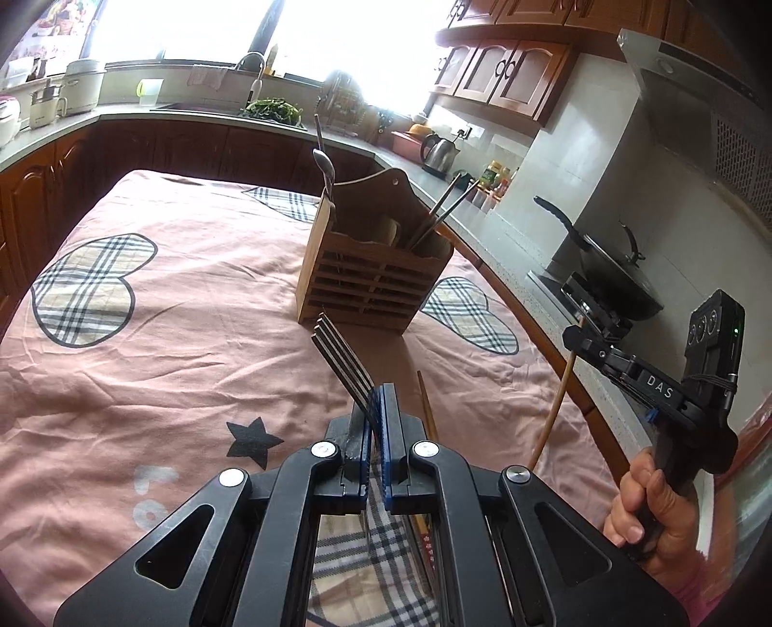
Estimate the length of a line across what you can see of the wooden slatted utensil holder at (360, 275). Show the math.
Physical span ~ 18.8 cm
Opposite edges: (361, 324), (399, 169)
Apparent span = sqrt((399 - 361)**2 + (324 - 169)**2) = 160 px
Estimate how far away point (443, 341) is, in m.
0.417
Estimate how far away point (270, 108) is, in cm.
119.9
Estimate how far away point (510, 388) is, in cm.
38.5
